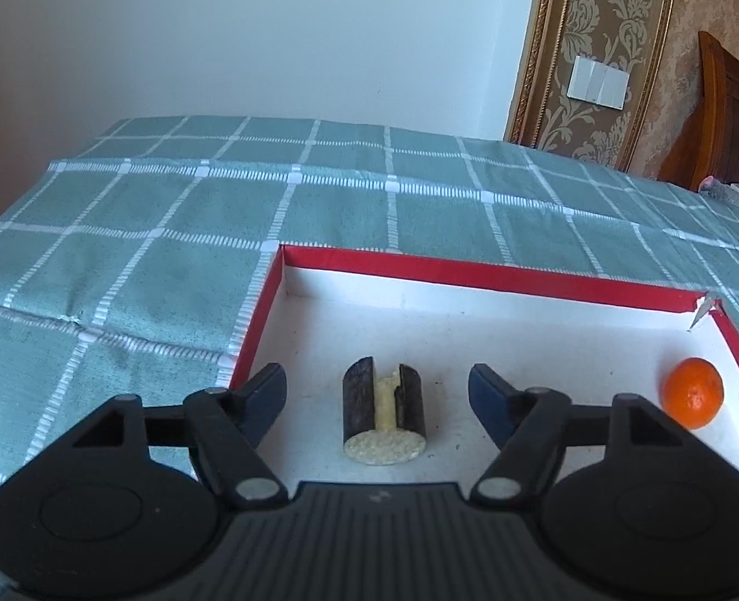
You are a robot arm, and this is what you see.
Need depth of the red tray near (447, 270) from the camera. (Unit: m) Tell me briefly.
Roughly 0.235 m.
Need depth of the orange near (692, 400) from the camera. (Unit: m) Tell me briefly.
Roughly 0.177 m.
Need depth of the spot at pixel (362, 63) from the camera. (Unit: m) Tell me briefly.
Roughly 0.637 m.
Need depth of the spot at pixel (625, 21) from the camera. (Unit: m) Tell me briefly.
Roughly 0.583 m.
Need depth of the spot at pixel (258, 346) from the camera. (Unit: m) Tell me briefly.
Roughly 0.191 m.
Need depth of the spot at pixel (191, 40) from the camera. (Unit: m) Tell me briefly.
Roughly 0.535 m.
